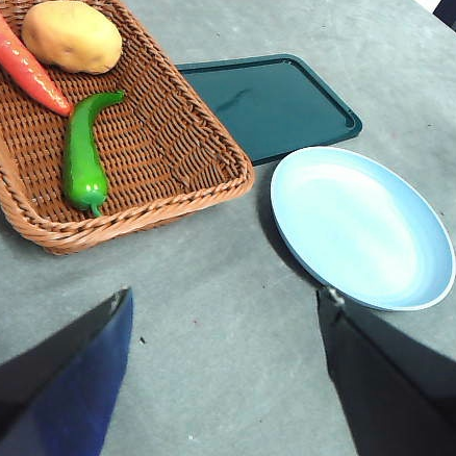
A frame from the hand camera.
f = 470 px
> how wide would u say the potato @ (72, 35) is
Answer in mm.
65 mm
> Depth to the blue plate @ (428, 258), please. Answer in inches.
19.3 in
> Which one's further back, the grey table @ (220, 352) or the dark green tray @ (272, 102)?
the dark green tray
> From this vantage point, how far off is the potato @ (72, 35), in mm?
430 mm
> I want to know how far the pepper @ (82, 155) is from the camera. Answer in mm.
369 mm
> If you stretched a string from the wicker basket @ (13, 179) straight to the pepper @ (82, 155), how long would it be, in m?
0.072 m
